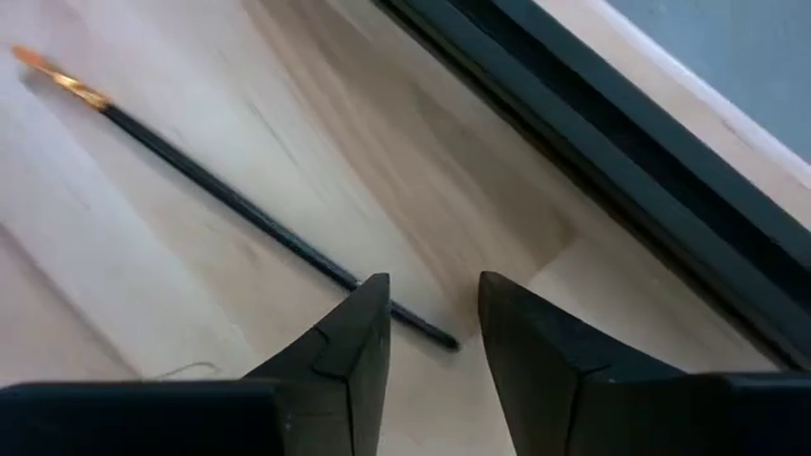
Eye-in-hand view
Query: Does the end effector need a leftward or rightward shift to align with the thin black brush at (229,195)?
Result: left
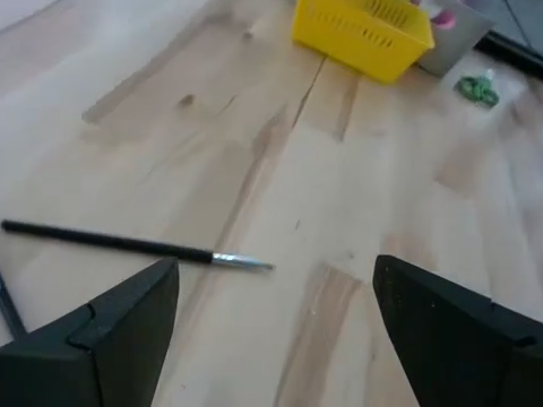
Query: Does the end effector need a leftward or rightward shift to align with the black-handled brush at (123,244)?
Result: left
